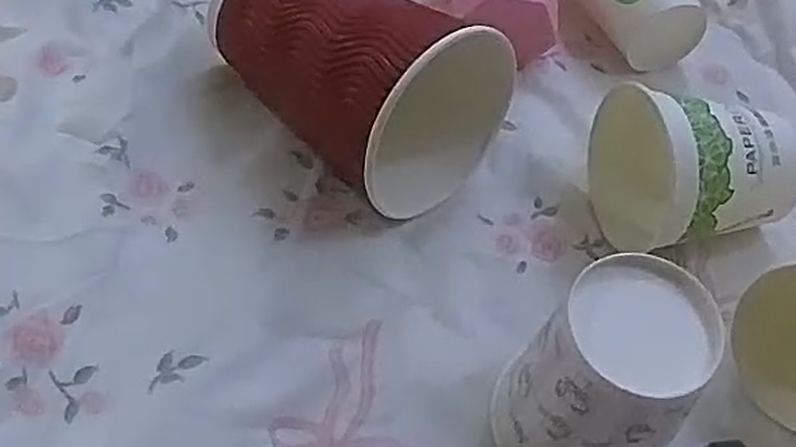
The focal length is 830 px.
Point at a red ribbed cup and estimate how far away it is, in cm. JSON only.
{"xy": [323, 45], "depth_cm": 32.9}
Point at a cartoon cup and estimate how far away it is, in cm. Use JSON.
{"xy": [593, 403], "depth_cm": 23.5}
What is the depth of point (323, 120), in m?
0.33
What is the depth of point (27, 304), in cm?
30.0
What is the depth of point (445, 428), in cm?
28.8
